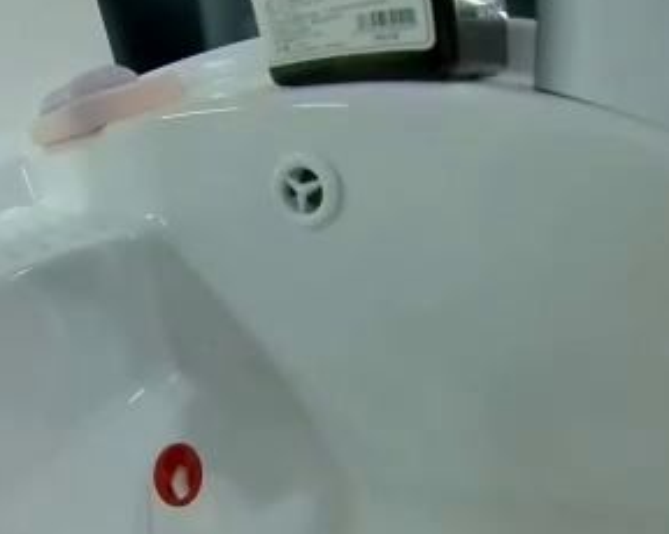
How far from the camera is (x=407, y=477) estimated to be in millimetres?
122

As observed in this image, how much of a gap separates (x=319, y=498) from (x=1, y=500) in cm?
15.1

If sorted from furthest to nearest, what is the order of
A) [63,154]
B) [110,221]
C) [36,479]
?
[63,154] > [110,221] > [36,479]

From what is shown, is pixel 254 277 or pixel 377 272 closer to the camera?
pixel 377 272

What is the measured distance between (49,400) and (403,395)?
15.5cm

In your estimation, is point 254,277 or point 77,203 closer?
point 254,277

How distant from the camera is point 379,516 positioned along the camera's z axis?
12.5cm

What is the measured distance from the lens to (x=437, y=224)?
0.353ft

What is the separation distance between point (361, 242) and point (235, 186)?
56 mm

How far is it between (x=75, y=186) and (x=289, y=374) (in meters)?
0.197

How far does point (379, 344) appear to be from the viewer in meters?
0.124

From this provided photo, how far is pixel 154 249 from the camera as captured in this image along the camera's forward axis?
0.171 metres

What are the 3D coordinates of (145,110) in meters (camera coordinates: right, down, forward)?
(-0.104, -0.103, 0.198)

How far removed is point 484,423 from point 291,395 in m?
0.078

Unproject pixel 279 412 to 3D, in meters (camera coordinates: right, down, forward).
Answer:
(-0.022, 0.065, 0.151)

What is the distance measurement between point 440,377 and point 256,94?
0.116 meters

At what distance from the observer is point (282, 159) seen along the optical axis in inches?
5.07

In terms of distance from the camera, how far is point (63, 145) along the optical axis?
0.199 metres

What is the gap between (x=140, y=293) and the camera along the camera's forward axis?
0.543 ft

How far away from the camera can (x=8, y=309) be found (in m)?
0.110

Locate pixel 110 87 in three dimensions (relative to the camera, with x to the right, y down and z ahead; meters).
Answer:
(-0.119, -0.118, 0.184)

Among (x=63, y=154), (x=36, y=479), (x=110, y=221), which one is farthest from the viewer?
(x=63, y=154)
